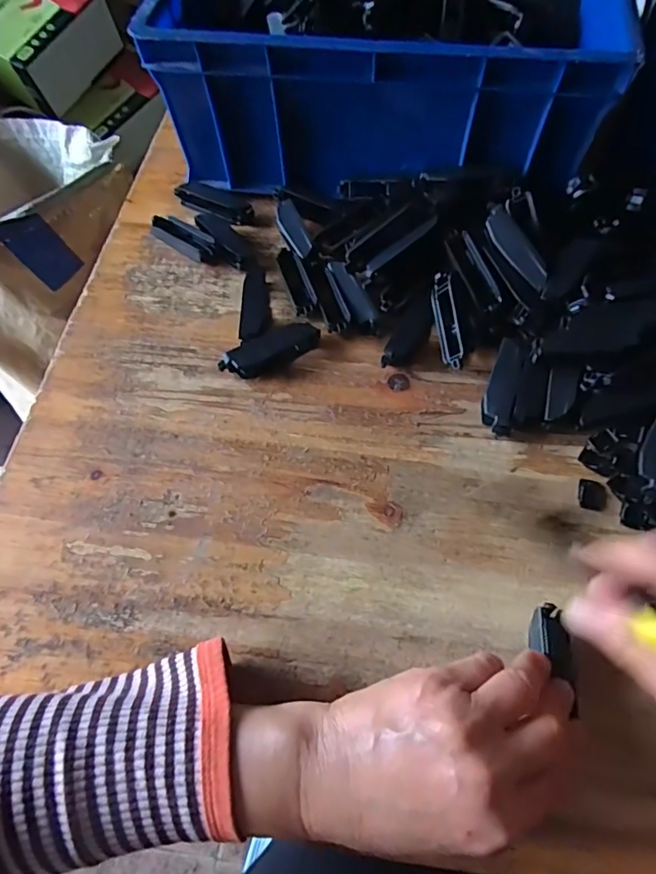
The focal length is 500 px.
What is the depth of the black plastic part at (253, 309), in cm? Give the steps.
Edge pixels: (255, 266), (249, 340)
Physical span ≈ 5.7 cm
Apparent span = √((255 − 249)² + (340 − 266)²) = 74 px
Depth = focal length × physical span ÷ apparent span = 500 × 5.7 ÷ 74 = 38.5 cm
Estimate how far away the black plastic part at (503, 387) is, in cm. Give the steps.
Edge pixels: (512, 338), (494, 433)
Physical span ≈ 6.7 cm
Apparent span = √((512 − 494)² + (433 − 338)²) = 97 px
Depth = focal length × physical span ÷ apparent span = 500 × 6.7 ÷ 97 = 34.5 cm
